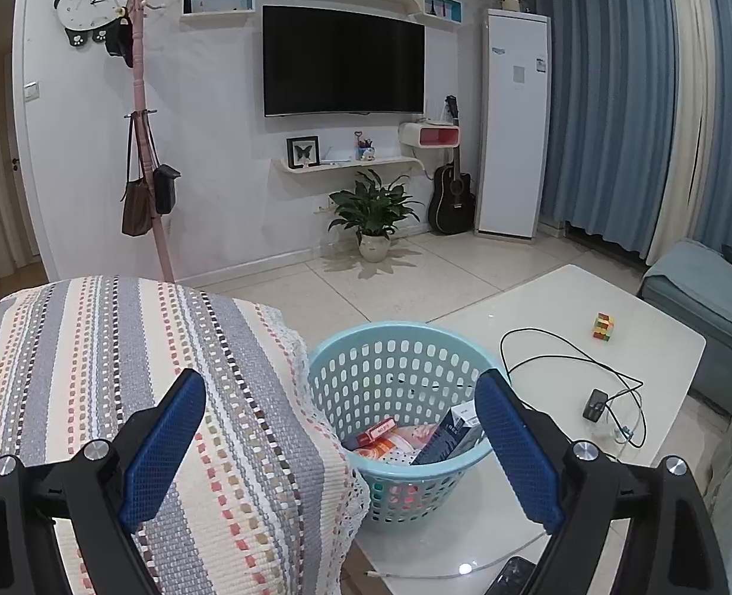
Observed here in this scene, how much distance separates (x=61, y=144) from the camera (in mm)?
1187

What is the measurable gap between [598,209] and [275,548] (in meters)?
2.789

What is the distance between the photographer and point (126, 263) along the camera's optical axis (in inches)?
64.73

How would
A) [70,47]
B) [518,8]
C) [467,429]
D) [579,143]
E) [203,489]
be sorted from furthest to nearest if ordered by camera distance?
1. [579,143]
2. [518,8]
3. [70,47]
4. [467,429]
5. [203,489]

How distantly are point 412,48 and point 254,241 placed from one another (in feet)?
5.108

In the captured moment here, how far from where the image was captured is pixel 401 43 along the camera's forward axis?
72.44 inches

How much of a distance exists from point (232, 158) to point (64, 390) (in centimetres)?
172.3

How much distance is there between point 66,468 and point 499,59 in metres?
2.712

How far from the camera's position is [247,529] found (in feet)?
0.650

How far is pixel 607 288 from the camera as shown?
1148 millimetres

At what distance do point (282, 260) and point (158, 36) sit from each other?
4.829ft

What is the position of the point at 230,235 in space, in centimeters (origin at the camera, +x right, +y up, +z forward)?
(-75.0, 34.1, 191.3)

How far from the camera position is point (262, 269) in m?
2.093

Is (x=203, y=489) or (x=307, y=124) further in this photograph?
(x=307, y=124)

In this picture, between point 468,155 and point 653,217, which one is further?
point 468,155

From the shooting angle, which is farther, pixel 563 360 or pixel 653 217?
pixel 653 217

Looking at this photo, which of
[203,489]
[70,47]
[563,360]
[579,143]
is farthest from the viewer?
[579,143]

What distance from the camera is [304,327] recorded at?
5.389 feet

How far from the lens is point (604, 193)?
2.145m

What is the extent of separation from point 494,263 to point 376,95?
1.268m

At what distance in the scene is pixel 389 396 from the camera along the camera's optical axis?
1.933ft

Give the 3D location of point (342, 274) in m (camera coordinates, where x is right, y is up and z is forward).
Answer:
(-0.133, 0.130, 2.087)

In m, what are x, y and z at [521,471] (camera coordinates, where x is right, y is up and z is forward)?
(0.039, -0.043, 0.078)
